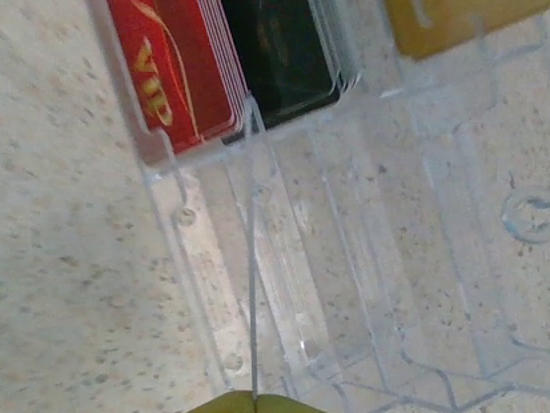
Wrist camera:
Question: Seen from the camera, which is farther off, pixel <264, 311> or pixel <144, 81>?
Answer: pixel <264, 311>

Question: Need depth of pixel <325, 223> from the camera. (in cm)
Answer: 23.1

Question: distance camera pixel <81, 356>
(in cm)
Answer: 18.8

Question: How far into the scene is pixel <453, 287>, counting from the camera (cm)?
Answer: 25.6

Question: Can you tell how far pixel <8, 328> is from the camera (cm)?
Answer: 18.0

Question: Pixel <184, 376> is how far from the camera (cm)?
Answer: 20.3

